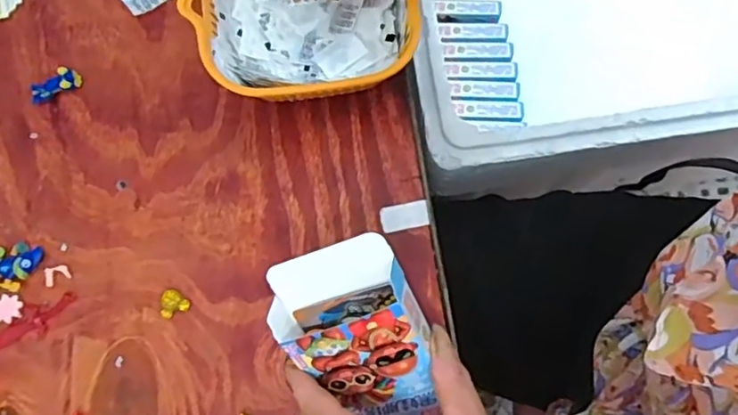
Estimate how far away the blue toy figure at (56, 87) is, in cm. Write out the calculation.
Edges: (31, 97), (81, 75)
Physical size ≈ 3.9 cm
Size in the image = √((81 − 31)² + (97 − 75)²) = 55 px
Focal length ≈ 590 px
Distance = focal length × physical size ÷ size in the image = 590 × 3.9 ÷ 55 = 41.8 cm
